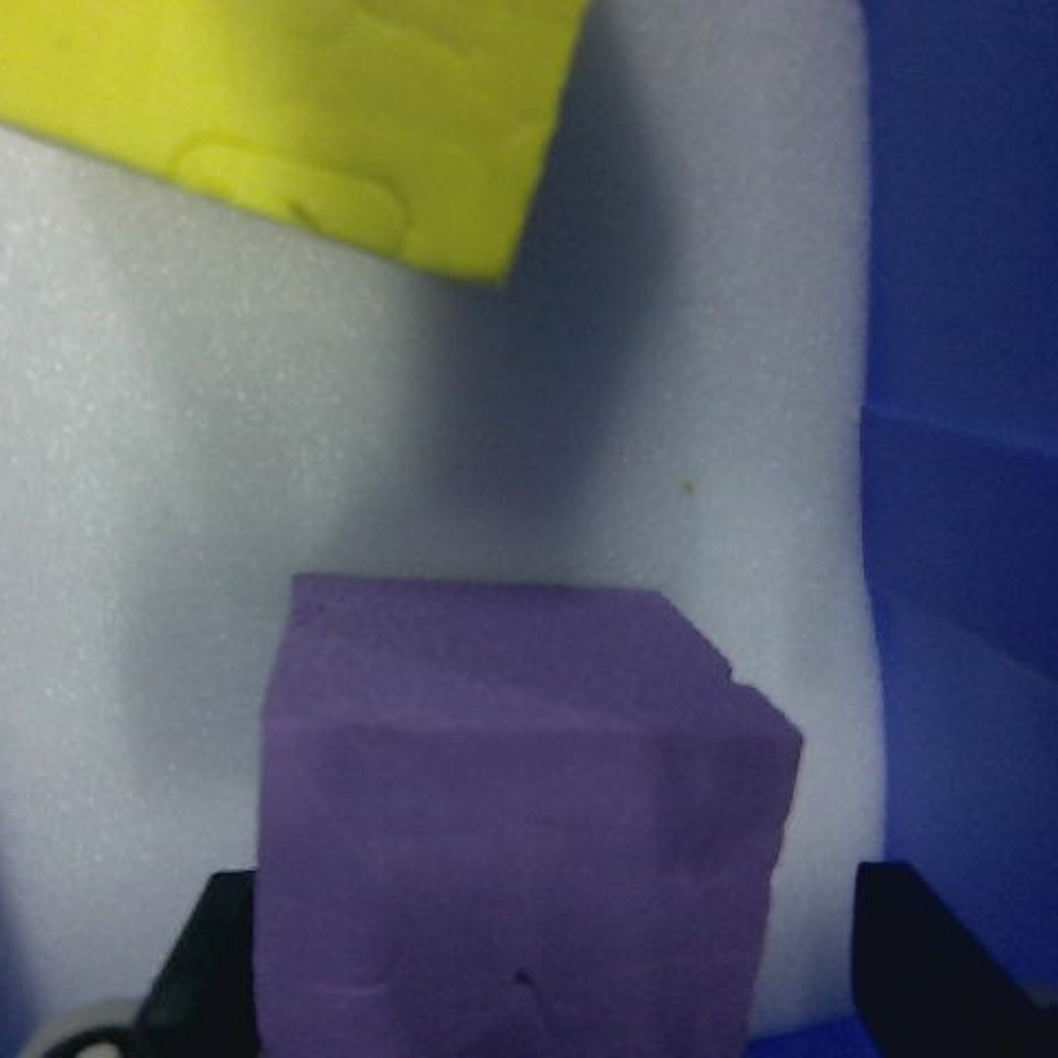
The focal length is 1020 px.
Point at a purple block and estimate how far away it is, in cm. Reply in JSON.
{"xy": [527, 787], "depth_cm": 11.2}
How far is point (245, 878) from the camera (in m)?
0.14
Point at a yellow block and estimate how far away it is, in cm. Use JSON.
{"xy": [386, 126], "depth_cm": 10.4}
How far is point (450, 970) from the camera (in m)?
0.12
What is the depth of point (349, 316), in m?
0.16
